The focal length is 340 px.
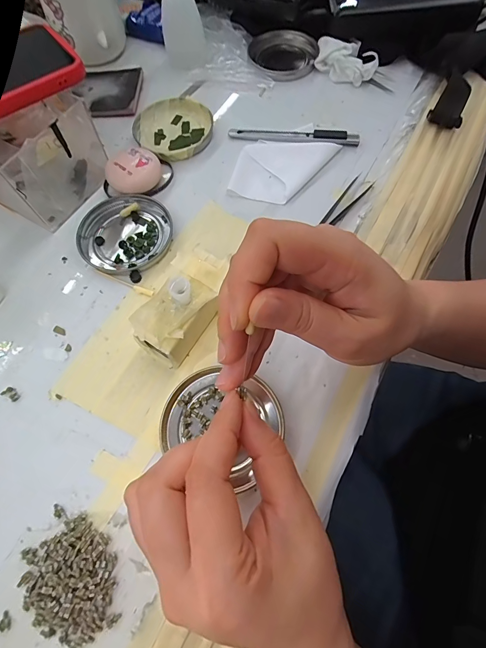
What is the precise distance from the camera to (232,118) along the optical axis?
351 mm

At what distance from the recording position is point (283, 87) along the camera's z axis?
0.365 metres

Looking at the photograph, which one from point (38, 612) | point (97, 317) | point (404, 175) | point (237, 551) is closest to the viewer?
point (237, 551)

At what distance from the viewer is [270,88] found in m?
0.365

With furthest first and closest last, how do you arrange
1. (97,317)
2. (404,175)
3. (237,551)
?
(404,175) > (97,317) > (237,551)

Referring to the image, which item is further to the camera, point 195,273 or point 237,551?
point 195,273

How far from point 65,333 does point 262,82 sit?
329mm

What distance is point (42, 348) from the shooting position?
0.851ft

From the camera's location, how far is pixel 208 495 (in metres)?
0.135

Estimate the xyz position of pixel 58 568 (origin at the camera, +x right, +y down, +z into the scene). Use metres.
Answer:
(-0.107, 0.141, 0.201)

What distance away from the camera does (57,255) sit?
0.958ft

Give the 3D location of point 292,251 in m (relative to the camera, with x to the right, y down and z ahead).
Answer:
(0.020, -0.030, 0.140)

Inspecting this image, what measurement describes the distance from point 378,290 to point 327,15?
37.6 cm

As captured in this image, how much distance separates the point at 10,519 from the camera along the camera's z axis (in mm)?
217

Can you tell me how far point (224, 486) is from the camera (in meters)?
0.138

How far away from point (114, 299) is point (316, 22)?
0.373m

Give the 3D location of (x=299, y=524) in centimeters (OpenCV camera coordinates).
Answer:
(2.5, 8.9, 15.3)

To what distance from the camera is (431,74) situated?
364 mm

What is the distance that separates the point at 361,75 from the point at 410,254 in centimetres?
22.2

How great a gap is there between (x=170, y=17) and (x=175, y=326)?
34.7 cm

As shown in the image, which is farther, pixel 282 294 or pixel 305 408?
pixel 305 408
